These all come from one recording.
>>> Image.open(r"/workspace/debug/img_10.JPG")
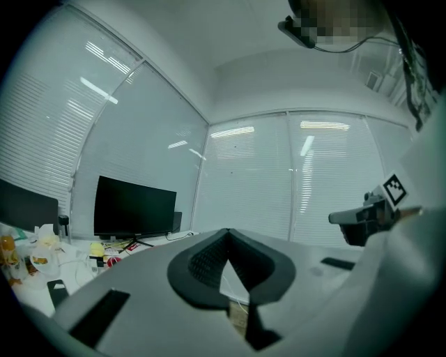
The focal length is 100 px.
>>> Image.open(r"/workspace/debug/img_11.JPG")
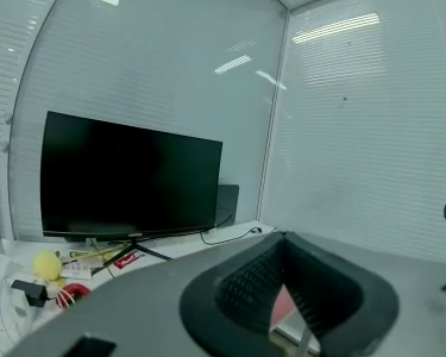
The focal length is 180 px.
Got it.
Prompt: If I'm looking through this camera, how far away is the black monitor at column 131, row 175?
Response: About 602 mm.

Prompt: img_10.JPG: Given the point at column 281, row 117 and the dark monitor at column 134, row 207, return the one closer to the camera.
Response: It's the dark monitor at column 134, row 207.

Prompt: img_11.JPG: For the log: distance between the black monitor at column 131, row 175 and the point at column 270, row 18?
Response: Just about 1269 mm.

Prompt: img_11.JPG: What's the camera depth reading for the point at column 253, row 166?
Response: Maybe 1108 mm.

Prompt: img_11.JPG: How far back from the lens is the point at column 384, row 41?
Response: It's 481 mm away.

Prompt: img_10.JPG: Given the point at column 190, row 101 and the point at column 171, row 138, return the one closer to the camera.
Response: I'd say the point at column 171, row 138.

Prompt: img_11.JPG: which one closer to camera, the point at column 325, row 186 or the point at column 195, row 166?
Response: Should be the point at column 195, row 166.

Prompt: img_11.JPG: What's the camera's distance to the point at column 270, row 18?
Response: 912 mm.

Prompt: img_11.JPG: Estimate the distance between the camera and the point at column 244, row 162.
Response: Estimated at 1061 mm.

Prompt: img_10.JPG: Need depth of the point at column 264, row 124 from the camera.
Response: Looks like 1232 mm.

